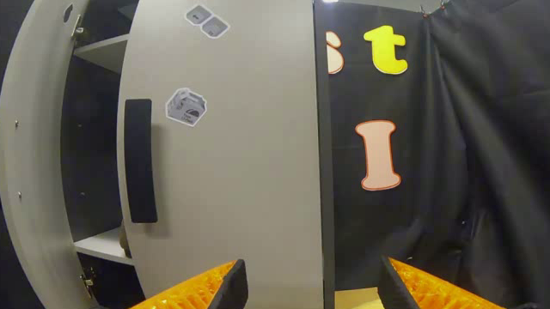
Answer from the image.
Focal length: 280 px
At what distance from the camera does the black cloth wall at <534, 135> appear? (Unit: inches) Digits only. 21.6
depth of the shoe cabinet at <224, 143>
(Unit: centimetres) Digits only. 30.0
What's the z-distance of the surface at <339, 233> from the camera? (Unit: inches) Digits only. 42.0
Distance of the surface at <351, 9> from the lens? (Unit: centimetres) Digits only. 113.0
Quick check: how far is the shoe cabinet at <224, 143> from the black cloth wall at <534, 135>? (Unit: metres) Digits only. 0.866
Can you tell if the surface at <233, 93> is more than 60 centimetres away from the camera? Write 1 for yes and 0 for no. 0
